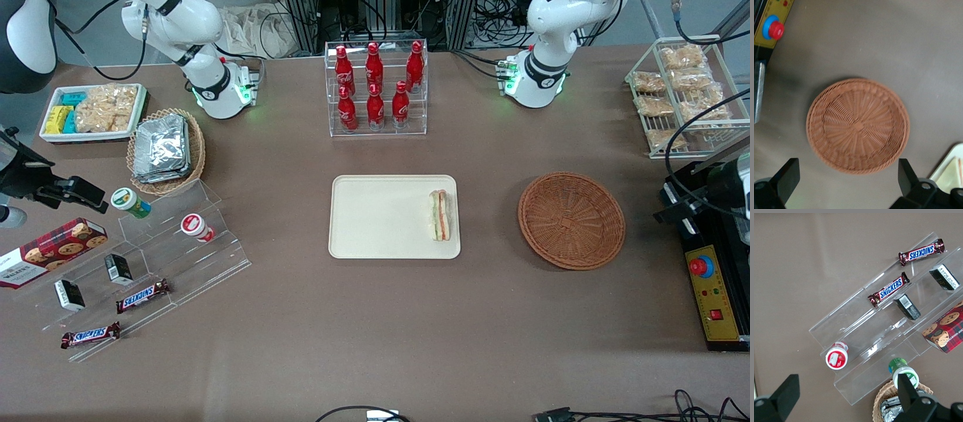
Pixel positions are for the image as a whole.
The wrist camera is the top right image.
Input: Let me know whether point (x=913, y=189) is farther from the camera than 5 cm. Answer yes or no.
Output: yes
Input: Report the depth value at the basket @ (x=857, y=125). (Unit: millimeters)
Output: It's about 518 mm away.
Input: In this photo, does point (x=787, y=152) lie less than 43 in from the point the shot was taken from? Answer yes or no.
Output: yes
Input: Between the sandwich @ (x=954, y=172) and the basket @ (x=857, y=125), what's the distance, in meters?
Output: The distance is about 0.353 m.
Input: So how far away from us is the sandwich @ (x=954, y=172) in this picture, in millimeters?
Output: The depth is 536 mm.
